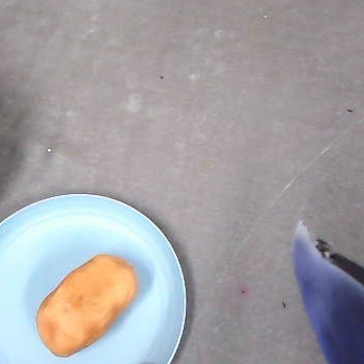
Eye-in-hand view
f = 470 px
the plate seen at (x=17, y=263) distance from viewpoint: 444 mm
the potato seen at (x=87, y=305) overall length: 93 mm
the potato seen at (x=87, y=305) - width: 54 mm
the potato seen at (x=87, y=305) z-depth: 374 mm
